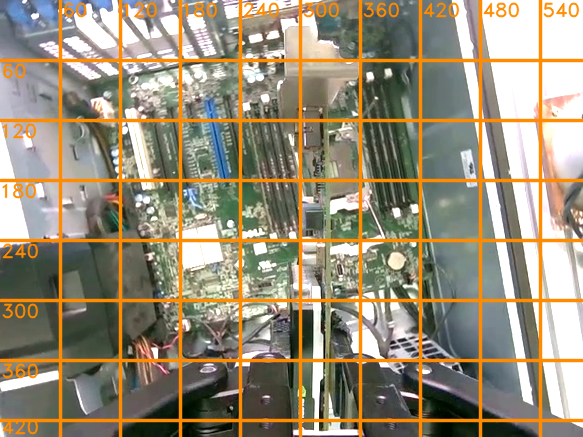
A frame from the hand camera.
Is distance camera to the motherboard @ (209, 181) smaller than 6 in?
no
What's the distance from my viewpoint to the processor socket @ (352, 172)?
~16 in
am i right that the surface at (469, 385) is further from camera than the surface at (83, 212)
no
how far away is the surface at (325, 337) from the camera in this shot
~5 in
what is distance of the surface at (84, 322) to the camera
~10 in
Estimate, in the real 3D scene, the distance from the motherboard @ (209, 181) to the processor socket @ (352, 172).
~6 in
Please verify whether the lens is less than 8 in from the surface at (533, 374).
no
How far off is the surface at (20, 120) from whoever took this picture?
~10 in
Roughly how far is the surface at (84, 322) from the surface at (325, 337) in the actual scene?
~9 in
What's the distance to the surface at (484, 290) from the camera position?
~12 in
